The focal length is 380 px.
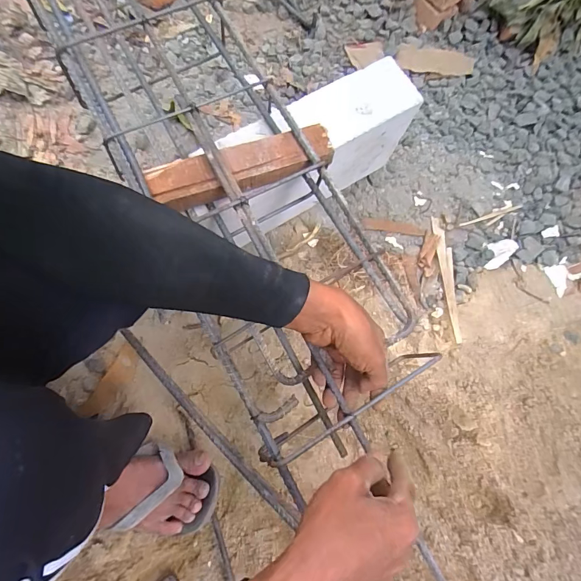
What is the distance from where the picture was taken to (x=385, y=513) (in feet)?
0.957

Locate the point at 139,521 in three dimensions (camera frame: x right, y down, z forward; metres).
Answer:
(-0.208, 0.318, 0.520)

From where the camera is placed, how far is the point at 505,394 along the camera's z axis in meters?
0.632

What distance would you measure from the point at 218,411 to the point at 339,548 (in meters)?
0.389

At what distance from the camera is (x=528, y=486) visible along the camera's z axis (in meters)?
0.581

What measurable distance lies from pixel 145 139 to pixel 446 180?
605mm

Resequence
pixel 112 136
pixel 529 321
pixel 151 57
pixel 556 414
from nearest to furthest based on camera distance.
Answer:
pixel 112 136 < pixel 556 414 < pixel 529 321 < pixel 151 57

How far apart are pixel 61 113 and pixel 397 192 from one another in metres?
0.701

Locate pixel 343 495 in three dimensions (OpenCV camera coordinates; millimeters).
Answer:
(41, 159, 293)

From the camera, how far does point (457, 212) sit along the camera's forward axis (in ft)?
2.428

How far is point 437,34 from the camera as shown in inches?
33.76

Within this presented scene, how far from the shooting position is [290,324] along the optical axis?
38.0cm

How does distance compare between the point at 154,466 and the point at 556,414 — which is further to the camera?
the point at 556,414

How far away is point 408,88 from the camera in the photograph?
584mm

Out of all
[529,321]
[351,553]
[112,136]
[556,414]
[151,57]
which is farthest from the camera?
[151,57]

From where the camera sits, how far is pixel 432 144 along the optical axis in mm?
789

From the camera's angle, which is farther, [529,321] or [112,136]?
[529,321]

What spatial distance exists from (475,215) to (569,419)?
0.388 meters

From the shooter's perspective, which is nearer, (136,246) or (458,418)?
(136,246)

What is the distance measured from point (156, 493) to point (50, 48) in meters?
0.904

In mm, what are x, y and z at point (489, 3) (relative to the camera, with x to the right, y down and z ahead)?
(446, -640, 843)

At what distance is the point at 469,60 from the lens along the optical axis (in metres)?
0.851

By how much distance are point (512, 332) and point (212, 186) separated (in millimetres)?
567
